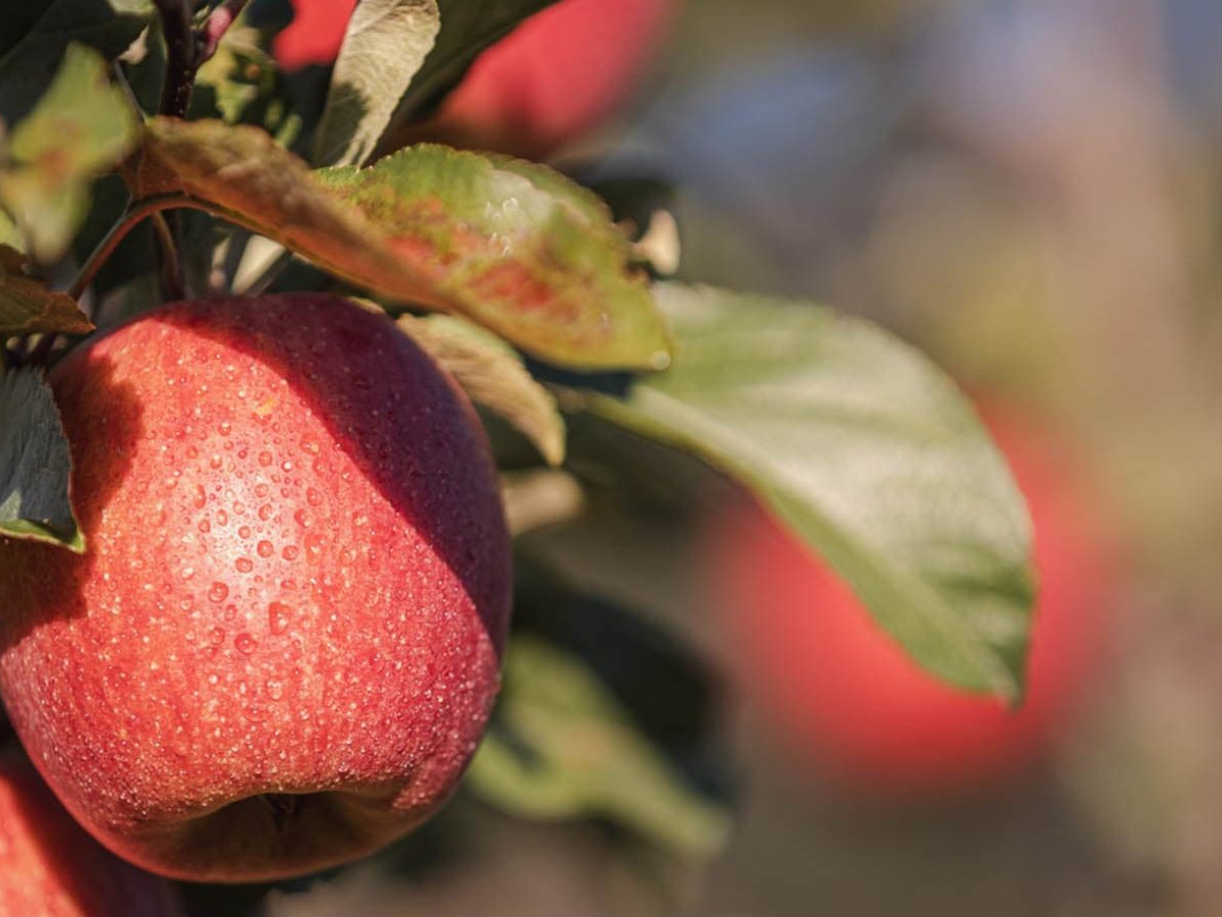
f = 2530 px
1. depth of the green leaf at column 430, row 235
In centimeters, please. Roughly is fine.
32 centimeters
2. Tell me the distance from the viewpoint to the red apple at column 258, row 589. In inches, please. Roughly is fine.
14 inches
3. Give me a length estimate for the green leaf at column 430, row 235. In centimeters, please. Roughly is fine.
7 centimeters
